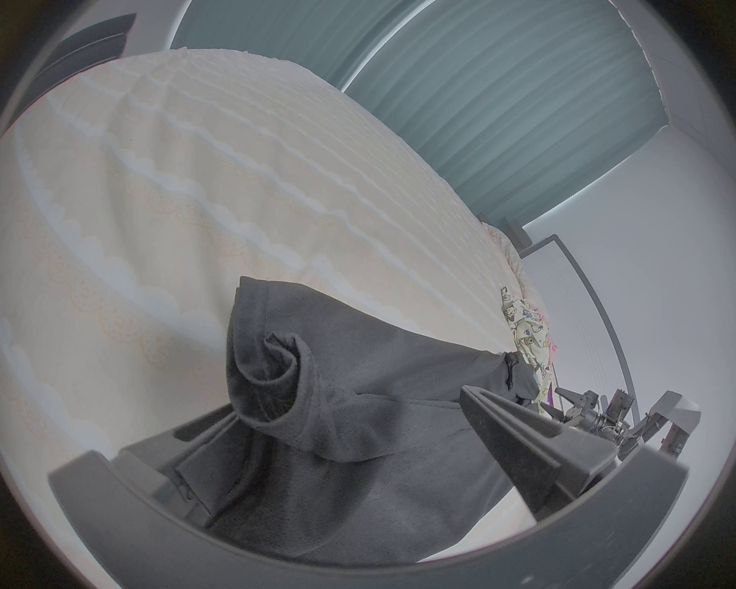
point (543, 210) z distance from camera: 1347 millimeters.
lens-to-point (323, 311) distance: 127 millimeters.
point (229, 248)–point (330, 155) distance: 235 millimeters.
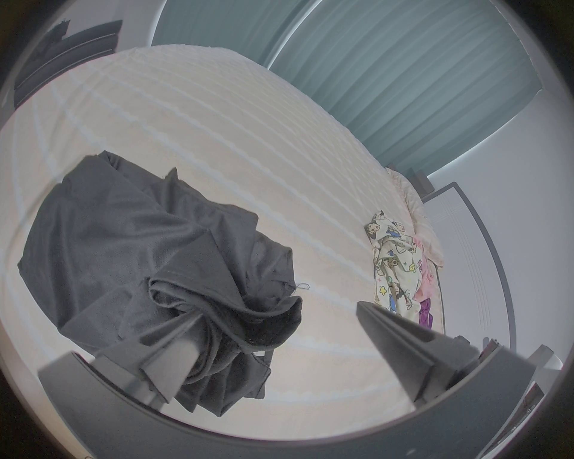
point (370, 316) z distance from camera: 73 millimeters.
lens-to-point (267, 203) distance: 245 millimeters.
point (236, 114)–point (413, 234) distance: 913 millimeters.
